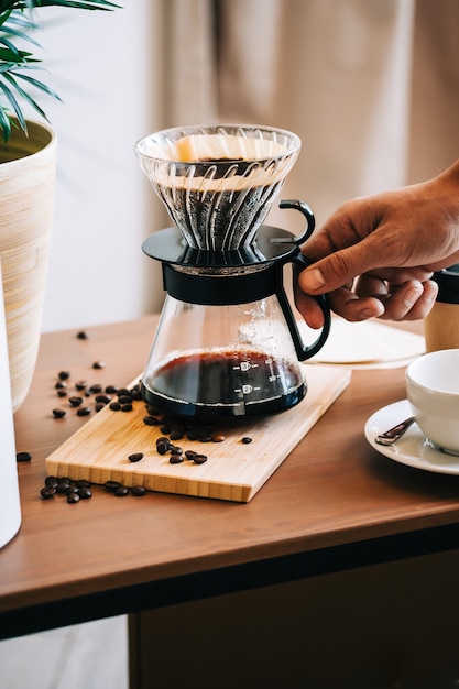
Length of the glass coffee carafe (longest side)? 0.208 m
